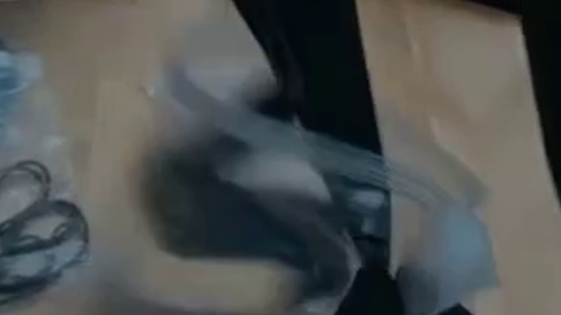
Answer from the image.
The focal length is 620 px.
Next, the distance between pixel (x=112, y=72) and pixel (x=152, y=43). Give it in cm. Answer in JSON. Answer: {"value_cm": 4.3}
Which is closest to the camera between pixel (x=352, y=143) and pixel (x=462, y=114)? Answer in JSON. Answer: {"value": "pixel (x=352, y=143)"}
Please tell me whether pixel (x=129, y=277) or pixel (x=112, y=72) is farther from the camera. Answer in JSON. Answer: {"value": "pixel (x=112, y=72)"}
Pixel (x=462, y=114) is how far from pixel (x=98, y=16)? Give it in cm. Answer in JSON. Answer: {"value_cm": 30.1}
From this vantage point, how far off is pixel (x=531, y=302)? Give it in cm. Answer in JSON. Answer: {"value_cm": 42.9}
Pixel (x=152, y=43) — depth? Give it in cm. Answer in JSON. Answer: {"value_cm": 46.5}
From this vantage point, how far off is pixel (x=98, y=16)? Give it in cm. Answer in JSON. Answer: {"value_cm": 46.4}
